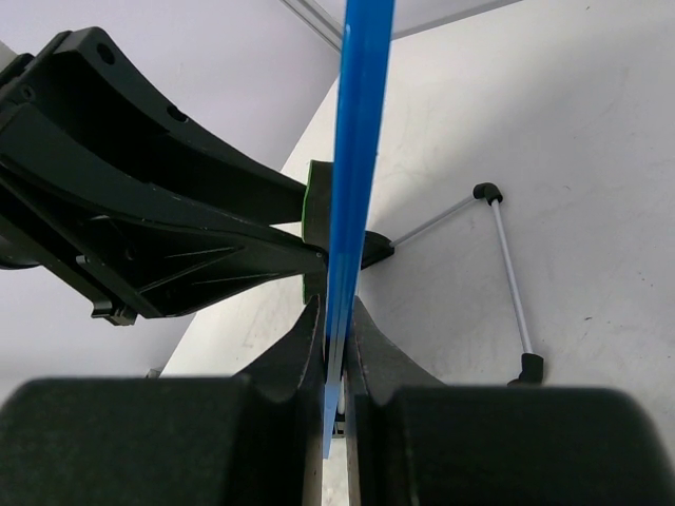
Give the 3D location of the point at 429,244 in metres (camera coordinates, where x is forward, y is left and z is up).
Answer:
(0.335, -0.074, 0.012)

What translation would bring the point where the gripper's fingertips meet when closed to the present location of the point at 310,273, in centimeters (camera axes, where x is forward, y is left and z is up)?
(4.7, 1.2, 1.0)

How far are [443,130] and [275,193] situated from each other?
25.1 centimetres

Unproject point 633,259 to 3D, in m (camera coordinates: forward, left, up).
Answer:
(0.207, -0.150, -0.001)

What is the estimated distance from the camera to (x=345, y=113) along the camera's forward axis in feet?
0.200

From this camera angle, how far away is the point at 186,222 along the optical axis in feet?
0.509

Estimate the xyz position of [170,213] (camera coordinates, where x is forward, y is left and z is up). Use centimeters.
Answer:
(15.3, 6.3, 1.7)

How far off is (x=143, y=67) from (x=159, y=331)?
45.9 cm

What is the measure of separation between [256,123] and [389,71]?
27.4cm

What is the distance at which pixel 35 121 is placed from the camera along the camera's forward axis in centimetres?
12.4

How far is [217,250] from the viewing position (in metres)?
0.175

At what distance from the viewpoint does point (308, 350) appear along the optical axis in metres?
0.092

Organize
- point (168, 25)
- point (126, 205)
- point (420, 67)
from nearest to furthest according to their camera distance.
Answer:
point (126, 205), point (420, 67), point (168, 25)

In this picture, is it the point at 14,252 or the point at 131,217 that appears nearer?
the point at 131,217

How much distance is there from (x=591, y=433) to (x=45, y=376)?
89.5 cm

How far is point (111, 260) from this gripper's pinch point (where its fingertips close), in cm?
8.8

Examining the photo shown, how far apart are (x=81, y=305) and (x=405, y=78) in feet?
2.105

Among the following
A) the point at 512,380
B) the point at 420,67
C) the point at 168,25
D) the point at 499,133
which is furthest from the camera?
the point at 168,25

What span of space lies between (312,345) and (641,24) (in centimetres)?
31.9

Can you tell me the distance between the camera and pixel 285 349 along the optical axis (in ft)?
0.304

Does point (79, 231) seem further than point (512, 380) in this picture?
No

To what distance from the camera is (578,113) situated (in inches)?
10.86

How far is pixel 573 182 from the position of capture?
0.255m

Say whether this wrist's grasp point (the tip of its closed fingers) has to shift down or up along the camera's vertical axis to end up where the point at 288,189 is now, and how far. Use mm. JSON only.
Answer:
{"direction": "up", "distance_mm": 51}

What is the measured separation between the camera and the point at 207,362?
60.1cm

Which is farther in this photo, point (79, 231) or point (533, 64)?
point (533, 64)

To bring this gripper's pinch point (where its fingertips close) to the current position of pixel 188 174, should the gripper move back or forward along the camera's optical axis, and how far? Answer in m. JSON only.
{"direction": "forward", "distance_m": 0.037}
